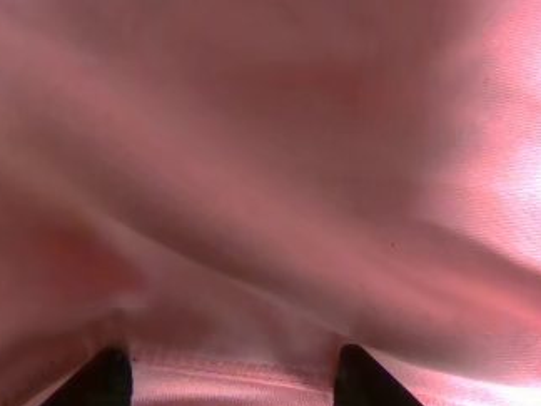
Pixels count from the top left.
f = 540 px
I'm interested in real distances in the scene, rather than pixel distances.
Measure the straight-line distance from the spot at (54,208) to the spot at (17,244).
Roughly 0.009 m.

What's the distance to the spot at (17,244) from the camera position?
The camera is 0.085 m from the spot at (17,244).

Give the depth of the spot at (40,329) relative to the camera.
0.089 m, roughly.

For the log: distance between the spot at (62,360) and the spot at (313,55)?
Close to 0.066 m.

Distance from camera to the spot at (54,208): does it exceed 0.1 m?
Nope.

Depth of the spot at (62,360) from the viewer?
Roughly 0.092 m.

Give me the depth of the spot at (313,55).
It's roughly 0.086 m from the lens.

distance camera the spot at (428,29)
Roughly 0.088 m.

